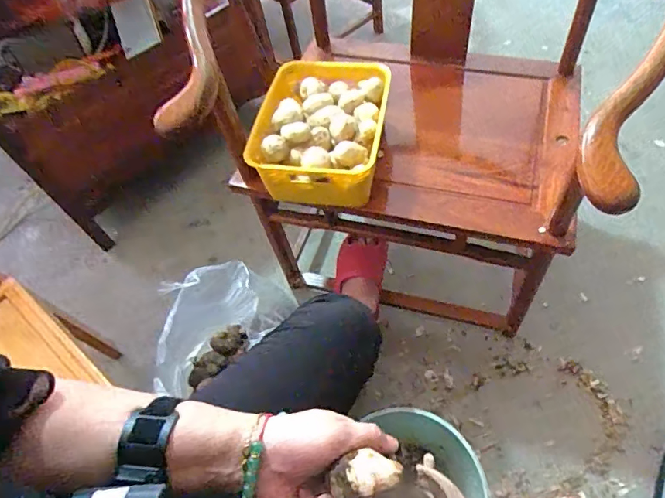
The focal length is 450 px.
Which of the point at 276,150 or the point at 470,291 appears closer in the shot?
the point at 276,150

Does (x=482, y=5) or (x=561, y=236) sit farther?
(x=482, y=5)

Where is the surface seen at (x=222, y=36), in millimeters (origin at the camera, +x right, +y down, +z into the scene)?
(-299, -587, 1257)

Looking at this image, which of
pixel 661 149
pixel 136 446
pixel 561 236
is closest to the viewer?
pixel 136 446

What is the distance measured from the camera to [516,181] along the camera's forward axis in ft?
2.364

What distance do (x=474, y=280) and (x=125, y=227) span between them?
3.128ft

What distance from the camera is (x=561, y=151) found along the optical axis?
0.732 metres

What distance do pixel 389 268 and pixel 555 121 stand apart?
495 millimetres

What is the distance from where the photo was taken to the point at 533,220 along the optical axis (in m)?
0.660

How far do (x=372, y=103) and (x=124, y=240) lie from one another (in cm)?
90.5

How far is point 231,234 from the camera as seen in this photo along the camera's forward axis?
1331mm

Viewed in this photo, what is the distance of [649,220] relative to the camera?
1051mm

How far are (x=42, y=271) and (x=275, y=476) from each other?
108.5cm

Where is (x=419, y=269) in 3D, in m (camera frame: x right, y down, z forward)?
(0.209, 0.047, 1.060)

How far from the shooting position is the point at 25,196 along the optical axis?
1.399 metres

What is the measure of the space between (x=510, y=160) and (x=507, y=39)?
3.363 ft

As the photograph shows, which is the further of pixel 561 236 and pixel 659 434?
pixel 659 434

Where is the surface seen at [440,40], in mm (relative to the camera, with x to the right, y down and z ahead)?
(220, -422, 883)

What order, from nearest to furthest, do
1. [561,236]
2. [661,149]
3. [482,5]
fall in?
1. [561,236]
2. [661,149]
3. [482,5]

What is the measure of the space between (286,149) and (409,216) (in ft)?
0.708

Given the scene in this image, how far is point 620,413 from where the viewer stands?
0.855 metres

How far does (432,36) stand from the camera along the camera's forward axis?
2.902ft

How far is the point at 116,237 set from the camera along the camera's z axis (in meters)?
1.324
